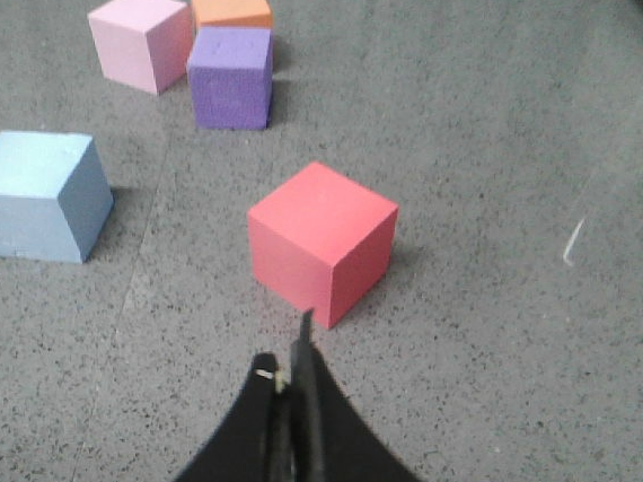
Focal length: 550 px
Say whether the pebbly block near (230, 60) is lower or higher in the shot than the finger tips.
Higher
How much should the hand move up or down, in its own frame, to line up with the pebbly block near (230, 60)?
Up by 5.2 cm
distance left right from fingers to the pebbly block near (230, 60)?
Left by 4.2 cm
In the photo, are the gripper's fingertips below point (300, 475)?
No
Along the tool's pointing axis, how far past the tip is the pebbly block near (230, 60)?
34.5 cm
